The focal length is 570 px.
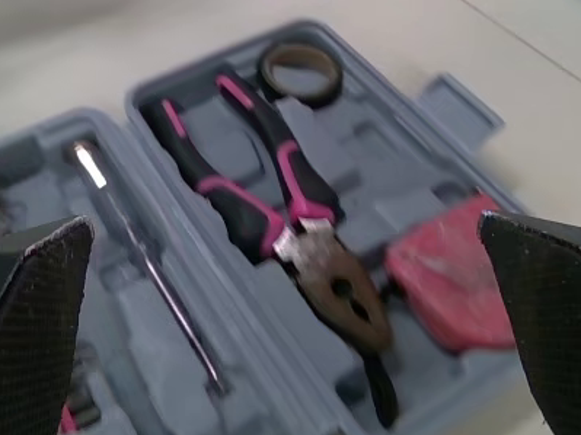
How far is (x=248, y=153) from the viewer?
26.7 centimetres

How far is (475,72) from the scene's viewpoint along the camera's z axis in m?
0.317

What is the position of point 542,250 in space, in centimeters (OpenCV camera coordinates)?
(3.6, 0.5, 8.5)

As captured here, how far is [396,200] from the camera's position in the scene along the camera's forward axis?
0.823 ft

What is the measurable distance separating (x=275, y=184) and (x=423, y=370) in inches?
3.89

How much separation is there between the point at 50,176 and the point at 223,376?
124 mm

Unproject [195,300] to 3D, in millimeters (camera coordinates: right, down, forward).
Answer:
(-37, 32, 217)

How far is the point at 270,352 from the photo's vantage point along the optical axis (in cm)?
20.6

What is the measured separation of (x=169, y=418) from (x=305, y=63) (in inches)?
7.58

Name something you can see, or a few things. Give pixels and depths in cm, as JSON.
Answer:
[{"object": "tape roll", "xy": [296, 72], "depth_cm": 29.8}, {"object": "pink tape measure", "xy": [449, 288], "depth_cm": 22.2}, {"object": "pliers", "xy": [318, 255], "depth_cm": 23.1}, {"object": "screwdriver", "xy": [156, 272], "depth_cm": 22.4}]

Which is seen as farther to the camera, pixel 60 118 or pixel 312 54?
pixel 312 54

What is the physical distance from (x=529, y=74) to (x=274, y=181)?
0.162 metres

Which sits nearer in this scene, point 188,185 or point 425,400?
point 425,400

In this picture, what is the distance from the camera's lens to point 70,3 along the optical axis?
331 mm

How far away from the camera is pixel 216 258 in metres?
0.225

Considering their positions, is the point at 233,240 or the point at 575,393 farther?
the point at 233,240

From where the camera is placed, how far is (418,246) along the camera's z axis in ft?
0.764

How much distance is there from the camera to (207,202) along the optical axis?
24.1 centimetres
